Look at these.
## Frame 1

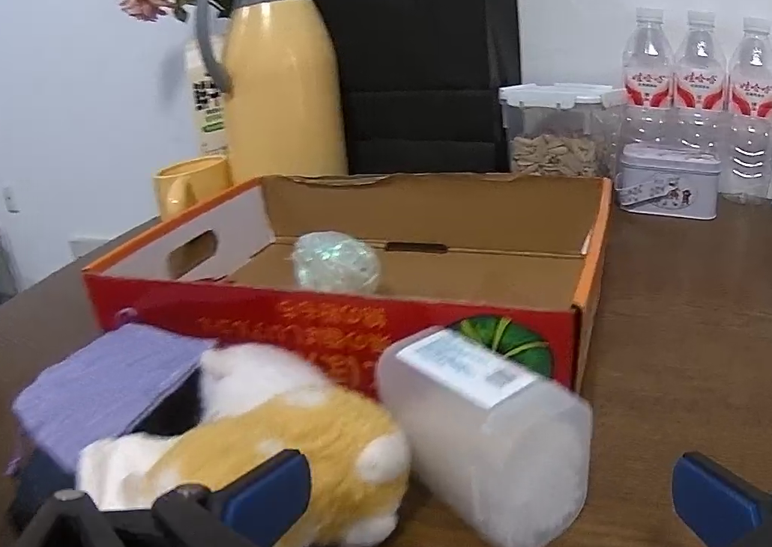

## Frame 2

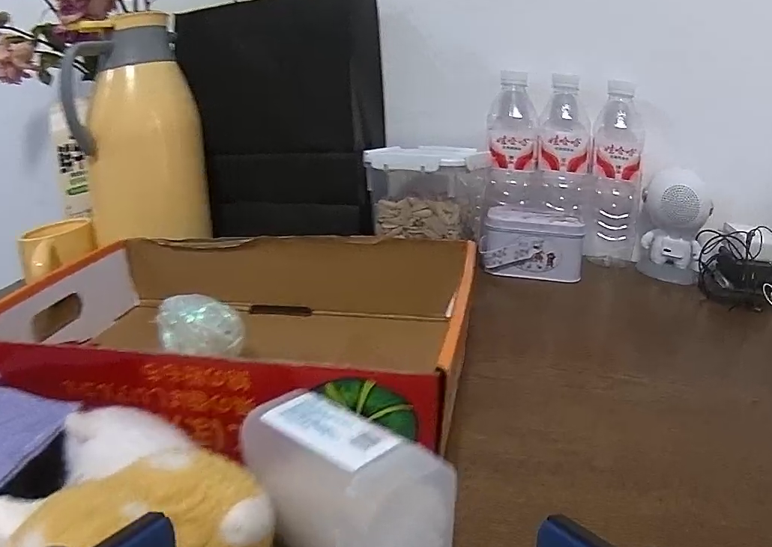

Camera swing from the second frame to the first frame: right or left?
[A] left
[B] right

[A] left

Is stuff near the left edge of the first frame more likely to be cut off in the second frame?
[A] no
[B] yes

[B] yes

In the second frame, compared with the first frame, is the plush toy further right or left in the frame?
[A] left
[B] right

[A] left

